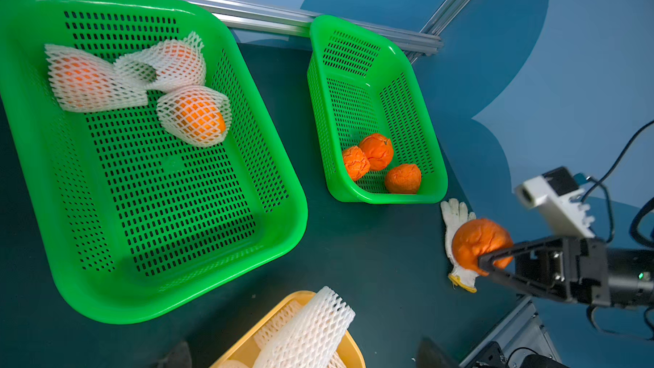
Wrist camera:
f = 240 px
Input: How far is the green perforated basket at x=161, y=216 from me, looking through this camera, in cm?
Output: 33.3
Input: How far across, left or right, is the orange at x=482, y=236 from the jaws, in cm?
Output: right by 21.9
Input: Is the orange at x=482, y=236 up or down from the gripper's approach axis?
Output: down
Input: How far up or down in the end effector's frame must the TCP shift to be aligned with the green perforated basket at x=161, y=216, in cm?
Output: down by 7.8
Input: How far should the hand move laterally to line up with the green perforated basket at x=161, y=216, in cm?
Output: left by 19.4
